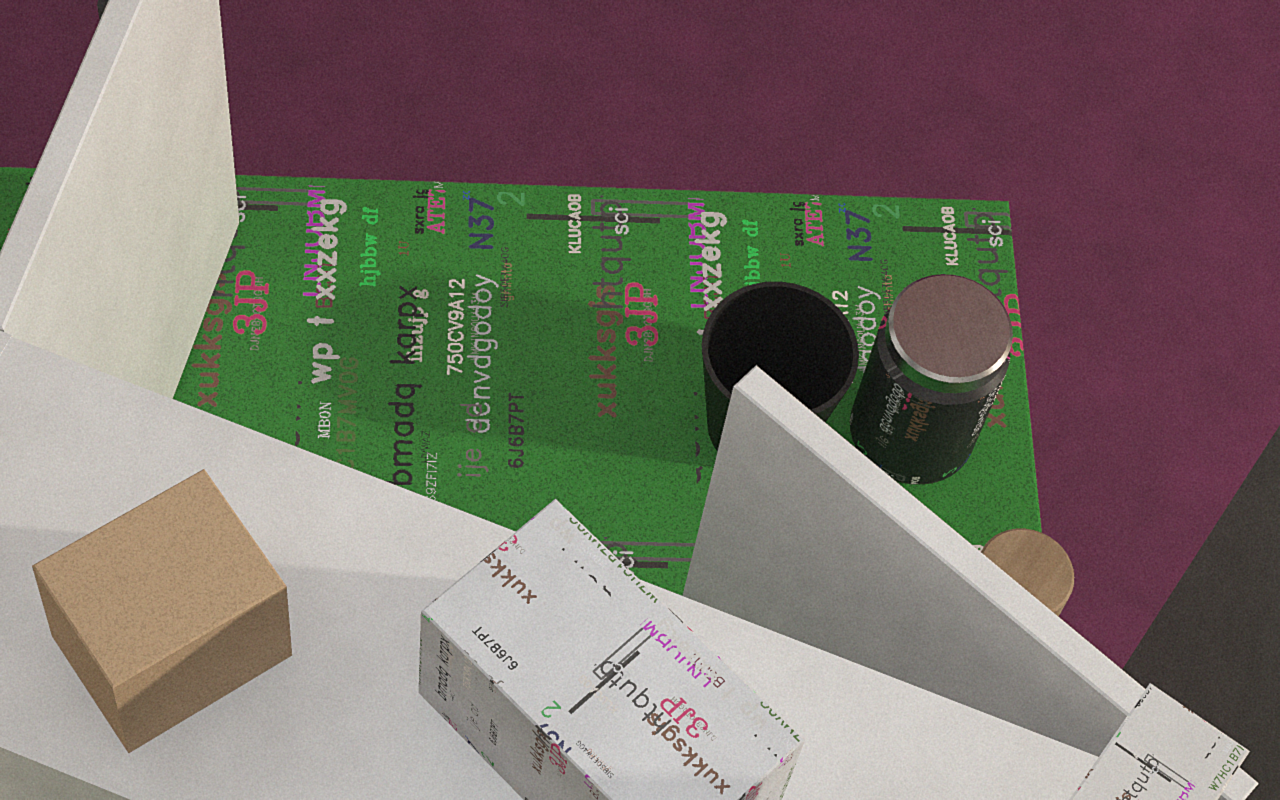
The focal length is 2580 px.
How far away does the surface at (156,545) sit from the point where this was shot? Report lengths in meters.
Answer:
about 0.93m
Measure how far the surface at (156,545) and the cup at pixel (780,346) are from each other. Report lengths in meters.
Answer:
about 0.53m
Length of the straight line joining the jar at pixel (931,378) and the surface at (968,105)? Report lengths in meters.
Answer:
about 1.21m
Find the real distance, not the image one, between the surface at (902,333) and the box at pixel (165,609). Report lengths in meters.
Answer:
about 0.50m
